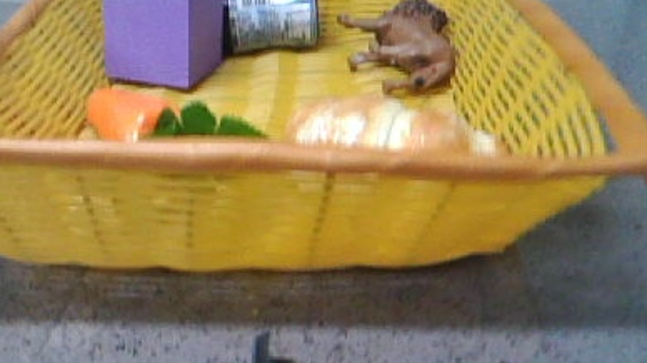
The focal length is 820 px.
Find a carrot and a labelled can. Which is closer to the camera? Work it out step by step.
Carrot: at (122, 114), depth ≈ 37.7 cm
Labelled can: at (269, 14), depth ≈ 55.6 cm
Depths: 37.7 < 55.6
Closer: carrot
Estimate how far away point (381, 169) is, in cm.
26.0
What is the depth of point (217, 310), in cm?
32.0
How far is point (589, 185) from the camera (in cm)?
26.8
